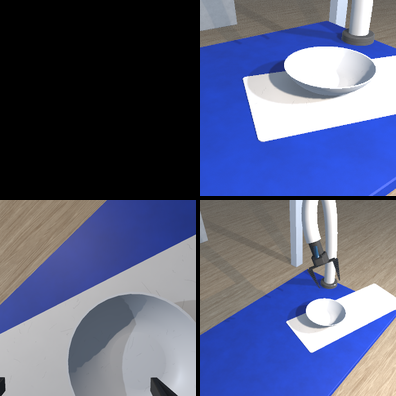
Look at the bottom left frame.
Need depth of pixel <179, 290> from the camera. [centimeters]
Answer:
Its depth is about 29.7 centimeters.
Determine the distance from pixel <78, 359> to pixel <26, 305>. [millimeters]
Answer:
Roughly 147 millimeters.
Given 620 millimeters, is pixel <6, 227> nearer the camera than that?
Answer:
No.
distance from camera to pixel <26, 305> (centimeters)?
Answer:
I'd estimate 38.0 centimeters.
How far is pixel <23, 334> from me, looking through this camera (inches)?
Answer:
Maybe 14.6 inches.
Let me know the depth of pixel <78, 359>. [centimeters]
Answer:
That's 30.0 centimeters.
